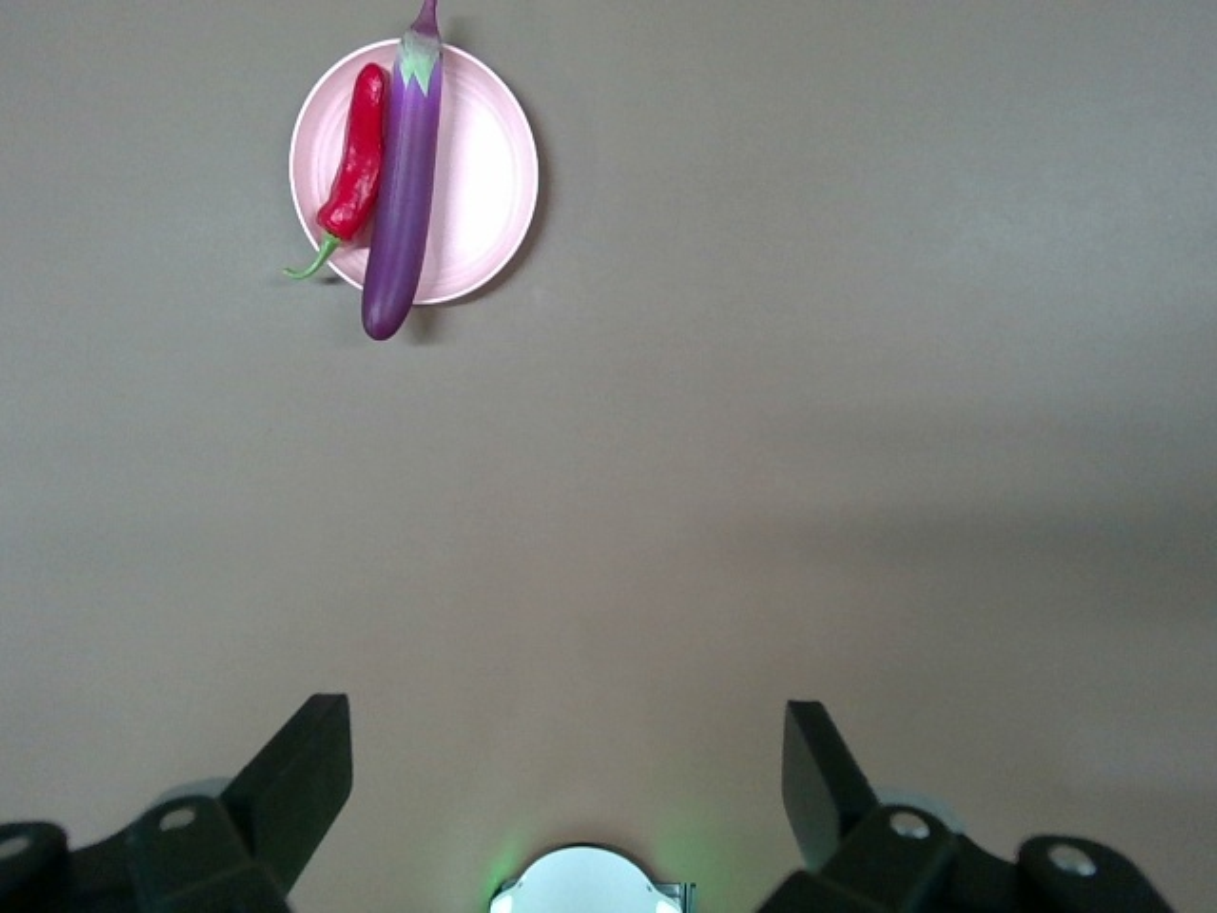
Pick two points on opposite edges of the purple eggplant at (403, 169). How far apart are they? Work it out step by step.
True span ≈ 3.7 cm
Edge pixels: (383, 167), (434, 173)
Span in pixels = √((434 - 383)² + (173 - 167)²) = 51 px
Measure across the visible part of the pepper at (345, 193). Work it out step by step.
True span ≈ 15.4 cm
Edge pixels: (316, 271), (387, 82)
Span in pixels = √((387 - 316)² + (271 - 82)²) = 202 px
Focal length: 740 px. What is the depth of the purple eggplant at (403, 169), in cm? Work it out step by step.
Depth = focal length × true span / span in pixels = 740 × 3.7 / 51 = 53.7 cm
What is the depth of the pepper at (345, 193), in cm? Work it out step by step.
Depth = focal length × true span / span in pixels = 740 × 15.4 / 202 = 56.4 cm
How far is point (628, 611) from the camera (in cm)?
66.4
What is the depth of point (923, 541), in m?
0.638
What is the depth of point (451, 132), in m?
0.586
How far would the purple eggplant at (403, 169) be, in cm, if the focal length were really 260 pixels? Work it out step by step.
Depth = focal length × true span / span in pixels = 260 × 3.7 / 51 = 18.9 cm
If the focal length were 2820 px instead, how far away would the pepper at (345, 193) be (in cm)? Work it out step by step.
Depth = focal length × true span / span in pixels = 2820 × 15.4 / 202 = 215.0 cm
